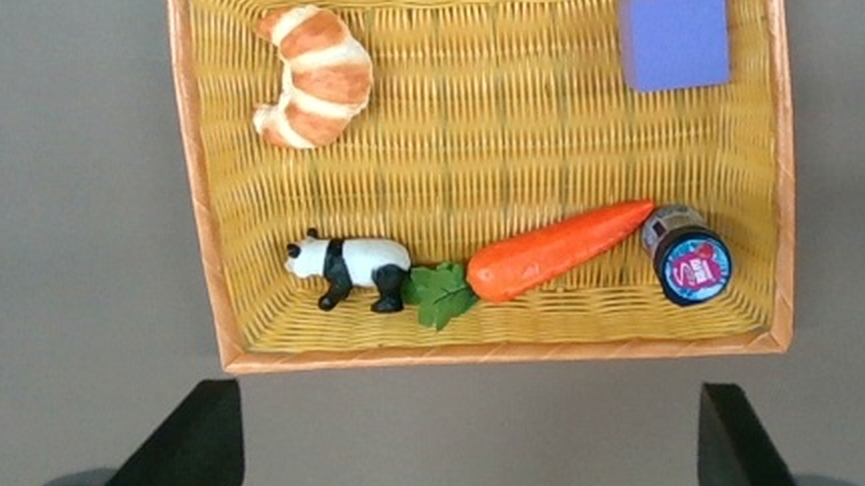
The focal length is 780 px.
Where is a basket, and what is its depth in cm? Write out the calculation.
Pixel: (501, 127)
Edge pixels: (189, 167), (789, 139)
Size in pixels = sqrt((789 - 189)**2 + (167 - 139)**2) = 601 px
Actual size ~ 39.4 cm
Distance = focal length * actual size / size in pixels = 780 * 39.4 / 601 = 51.1 cm
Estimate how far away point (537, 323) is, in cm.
55.2
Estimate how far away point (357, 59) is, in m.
0.524
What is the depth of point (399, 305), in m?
0.556
